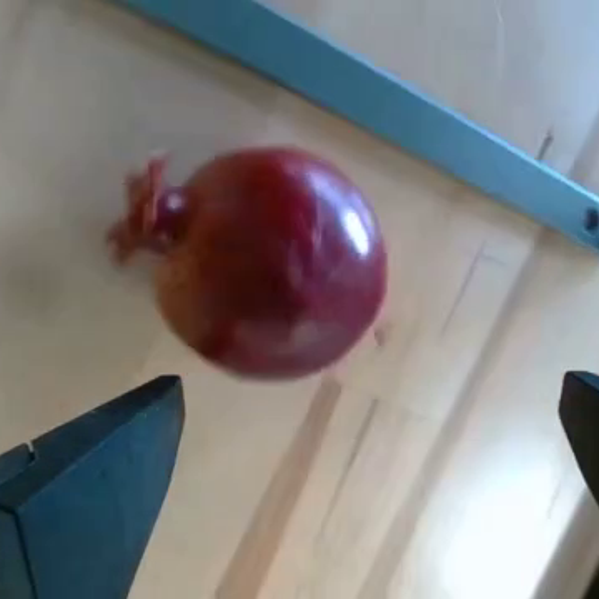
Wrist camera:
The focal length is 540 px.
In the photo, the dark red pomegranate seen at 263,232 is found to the left of the gripper.
